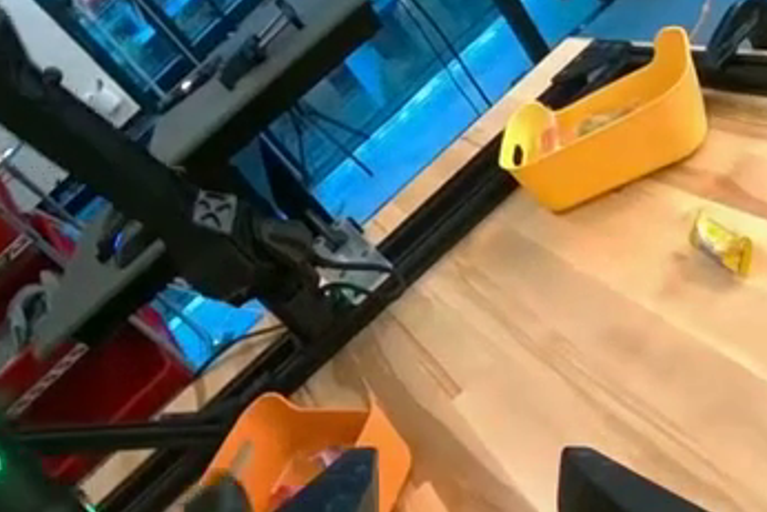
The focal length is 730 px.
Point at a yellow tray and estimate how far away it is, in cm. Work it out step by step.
Pixel: (590, 145)
Edges: (518, 179), (697, 80)
Size in the image = √((697 - 518)² + (179 - 80)²) = 205 px
True size ≈ 14.2 cm
Depth = focal length × true size / size in the image = 730 × 14.2 / 205 = 50.6 cm
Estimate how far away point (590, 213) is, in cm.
56.1
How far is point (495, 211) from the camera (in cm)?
65.6
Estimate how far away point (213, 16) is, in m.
3.216
